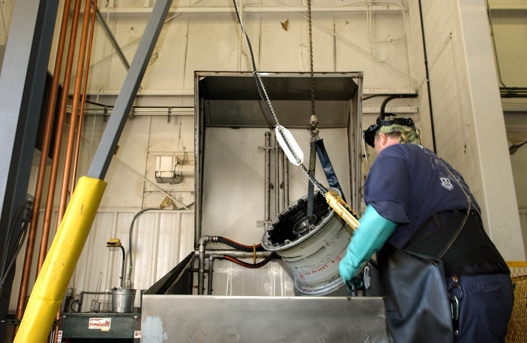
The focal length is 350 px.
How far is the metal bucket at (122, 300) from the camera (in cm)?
325.6
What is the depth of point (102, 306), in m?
3.74
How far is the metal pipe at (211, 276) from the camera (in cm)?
307.8
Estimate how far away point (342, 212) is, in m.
1.81
